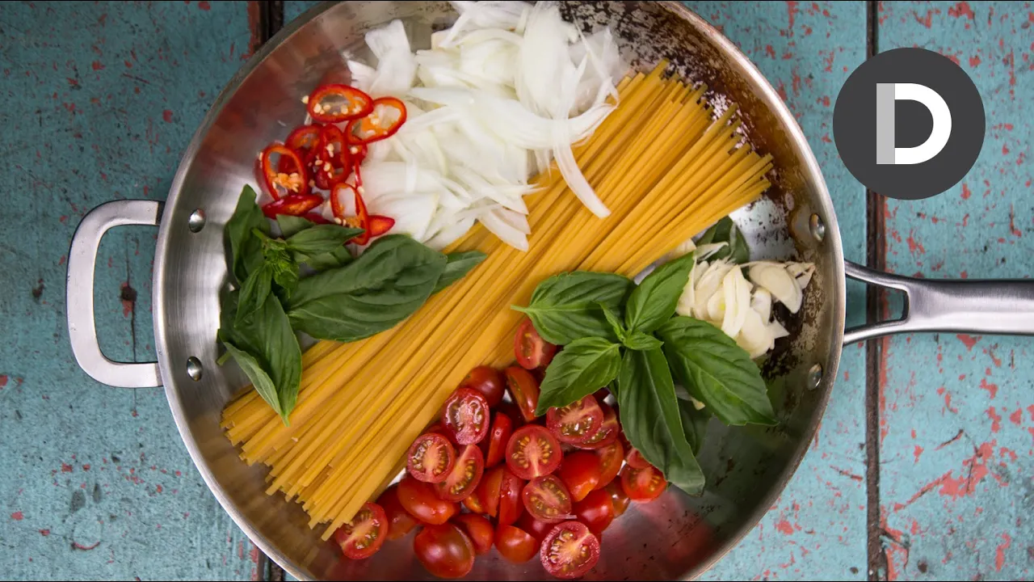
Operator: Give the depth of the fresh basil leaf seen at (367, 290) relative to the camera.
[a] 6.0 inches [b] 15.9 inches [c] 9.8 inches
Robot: b
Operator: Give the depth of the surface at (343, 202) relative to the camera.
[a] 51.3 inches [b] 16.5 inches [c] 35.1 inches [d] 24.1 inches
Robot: b
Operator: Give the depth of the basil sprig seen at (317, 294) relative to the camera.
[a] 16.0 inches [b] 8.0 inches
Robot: a
